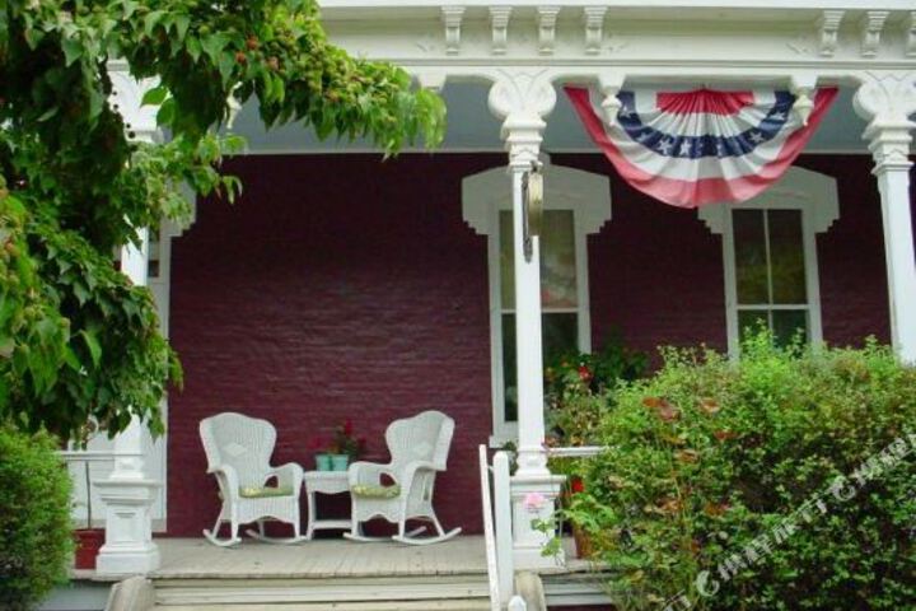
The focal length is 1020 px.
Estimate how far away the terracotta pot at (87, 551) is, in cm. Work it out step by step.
Opposite edges: (89, 528), (89, 569)
Real size ~ 27.1 cm
Size in the image = 569 - 528 = 41 px
Distance = focal length * real size / size in the image = 1020 * 27.1 / 41 = 674.2 cm
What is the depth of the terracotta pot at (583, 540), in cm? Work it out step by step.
Opposite edges: (577, 526), (582, 559)
Real size ~ 20.2 cm
Size in the image = sqrt((582 - 577)**2 + (559 - 526)**2) = 33 px
Distance = focal length * real size / size in the image = 1020 * 20.2 / 33 = 624.4 cm
